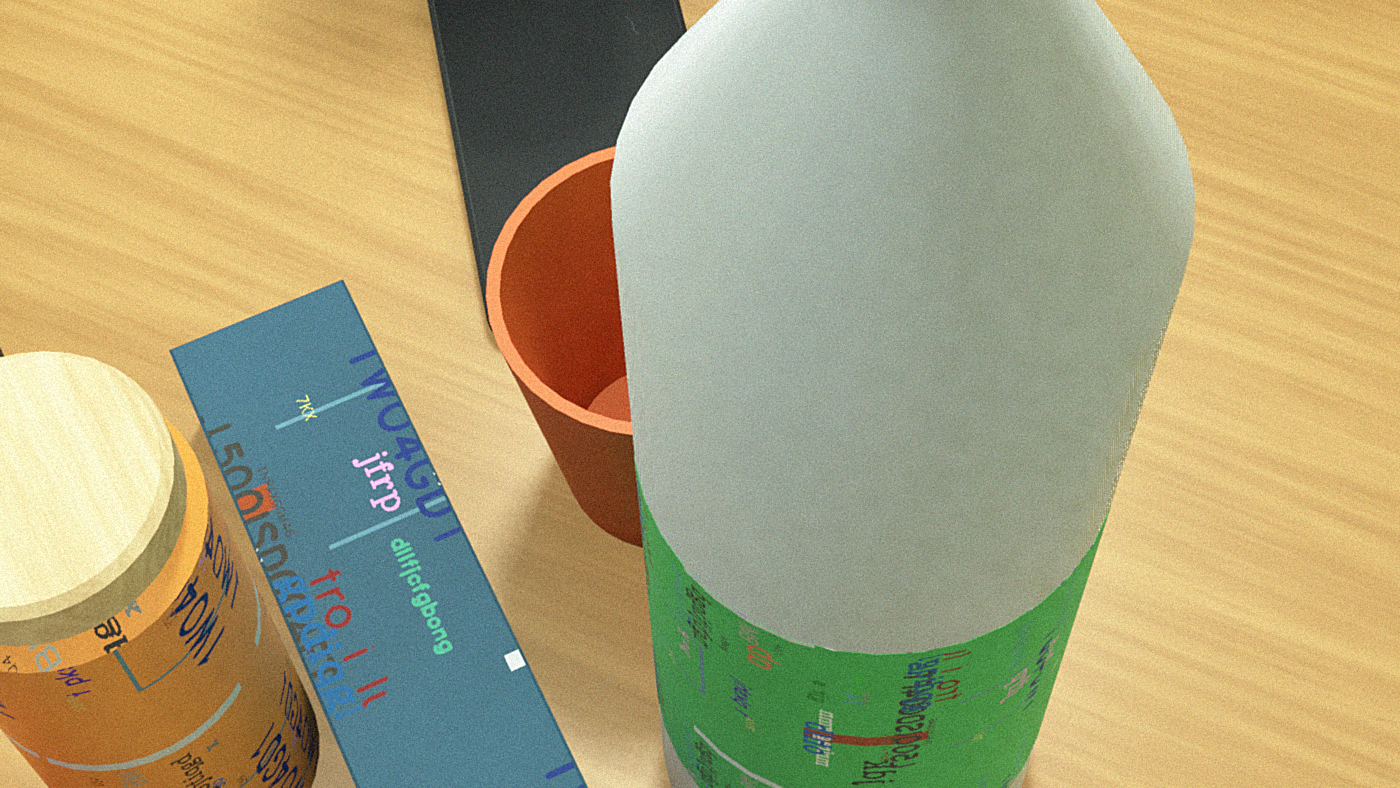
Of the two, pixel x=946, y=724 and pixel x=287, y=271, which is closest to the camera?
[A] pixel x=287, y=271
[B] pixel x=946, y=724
B
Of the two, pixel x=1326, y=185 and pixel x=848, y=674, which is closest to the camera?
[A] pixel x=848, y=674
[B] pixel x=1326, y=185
A
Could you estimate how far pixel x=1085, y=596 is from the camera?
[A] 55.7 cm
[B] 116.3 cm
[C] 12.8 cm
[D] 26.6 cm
A
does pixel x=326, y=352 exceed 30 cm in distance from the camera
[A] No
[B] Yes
B
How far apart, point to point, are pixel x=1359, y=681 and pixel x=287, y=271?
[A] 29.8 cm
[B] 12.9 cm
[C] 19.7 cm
A
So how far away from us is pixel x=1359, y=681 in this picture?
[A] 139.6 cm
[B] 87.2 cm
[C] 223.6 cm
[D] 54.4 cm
D
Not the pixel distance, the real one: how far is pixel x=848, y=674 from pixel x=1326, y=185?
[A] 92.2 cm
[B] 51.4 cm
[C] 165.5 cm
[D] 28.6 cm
D
